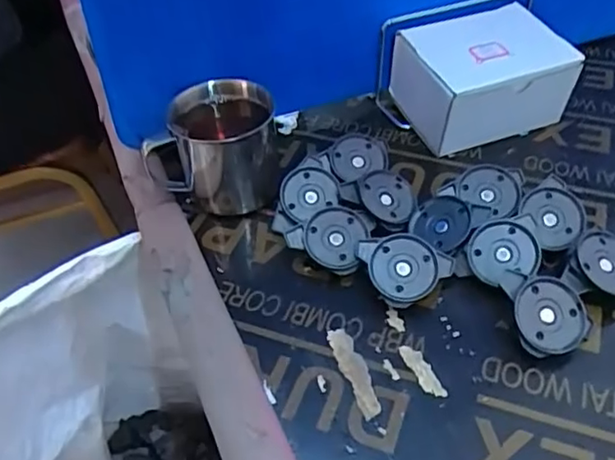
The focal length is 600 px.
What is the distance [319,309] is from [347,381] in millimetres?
52

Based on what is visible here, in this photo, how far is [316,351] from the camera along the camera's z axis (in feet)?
1.158

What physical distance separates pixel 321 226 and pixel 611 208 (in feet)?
0.688

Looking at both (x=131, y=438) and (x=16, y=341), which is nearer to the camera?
(x=16, y=341)

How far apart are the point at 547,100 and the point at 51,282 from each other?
1.328 ft

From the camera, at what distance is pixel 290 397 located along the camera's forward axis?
33.1 centimetres

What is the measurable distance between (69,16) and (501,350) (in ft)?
1.955

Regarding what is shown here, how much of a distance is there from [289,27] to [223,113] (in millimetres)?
79

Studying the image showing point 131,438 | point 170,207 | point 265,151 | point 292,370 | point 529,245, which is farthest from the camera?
point 131,438

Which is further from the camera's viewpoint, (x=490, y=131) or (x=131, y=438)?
(x=131, y=438)

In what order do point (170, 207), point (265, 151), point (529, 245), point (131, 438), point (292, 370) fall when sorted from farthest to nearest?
1. point (131, 438)
2. point (265, 151)
3. point (170, 207)
4. point (529, 245)
5. point (292, 370)

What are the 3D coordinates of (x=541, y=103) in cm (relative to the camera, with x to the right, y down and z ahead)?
(18.2, -9.8, 46.7)

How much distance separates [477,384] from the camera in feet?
1.097

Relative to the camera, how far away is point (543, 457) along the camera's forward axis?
30.4cm

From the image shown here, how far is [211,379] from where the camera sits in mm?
328

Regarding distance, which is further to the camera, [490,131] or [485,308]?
[490,131]

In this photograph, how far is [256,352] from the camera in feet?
1.159

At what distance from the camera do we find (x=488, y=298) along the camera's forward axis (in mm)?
375

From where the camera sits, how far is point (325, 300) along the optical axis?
379 mm

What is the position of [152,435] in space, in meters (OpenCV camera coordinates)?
(-0.179, 0.238, 0.697)

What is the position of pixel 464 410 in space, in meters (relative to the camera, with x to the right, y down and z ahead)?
(0.085, 0.097, 0.324)

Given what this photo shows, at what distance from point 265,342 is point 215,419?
0.063 meters

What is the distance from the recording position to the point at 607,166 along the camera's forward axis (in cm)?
45.7
